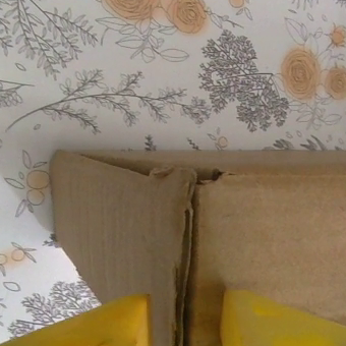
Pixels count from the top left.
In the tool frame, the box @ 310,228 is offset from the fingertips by 1.3 inches to the right, 0.4 inches up and 0.8 inches forward.
